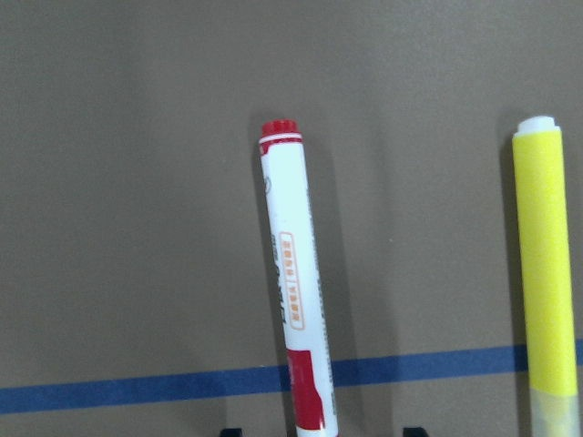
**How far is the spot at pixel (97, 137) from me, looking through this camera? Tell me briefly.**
I'd estimate 15.8cm.

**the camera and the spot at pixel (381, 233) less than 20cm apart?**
yep

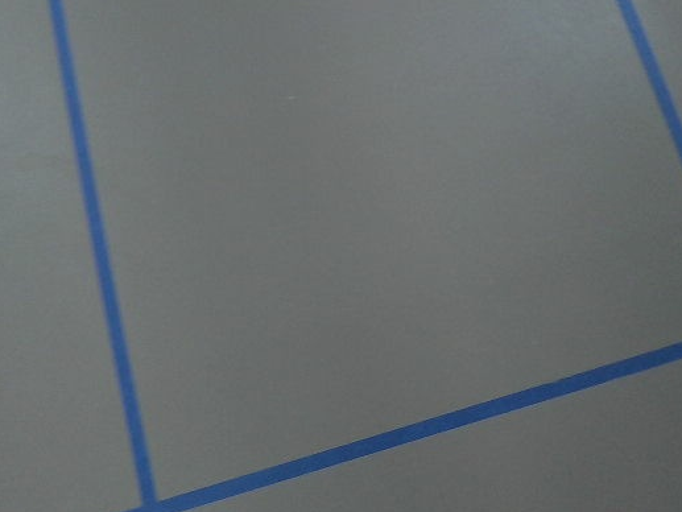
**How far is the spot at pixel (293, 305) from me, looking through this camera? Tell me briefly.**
I'd estimate 41.3cm.

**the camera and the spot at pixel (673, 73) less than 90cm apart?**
yep

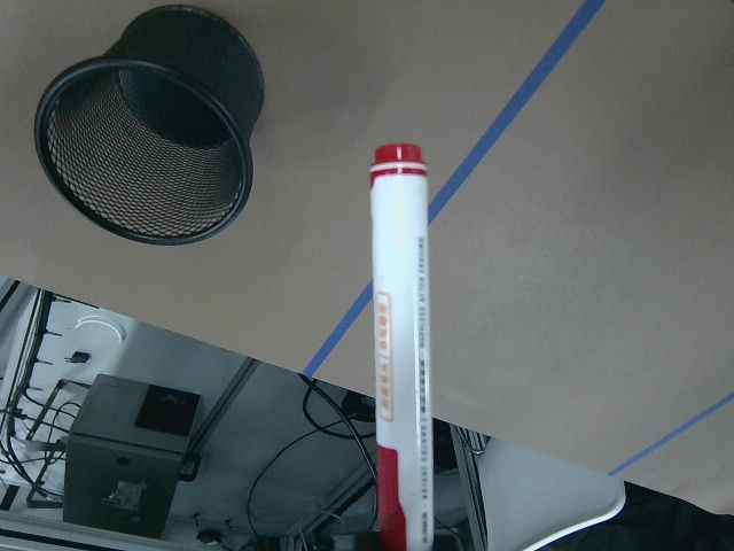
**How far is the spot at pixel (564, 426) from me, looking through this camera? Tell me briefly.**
I'd estimate 56.4cm.

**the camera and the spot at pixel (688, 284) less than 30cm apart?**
nope

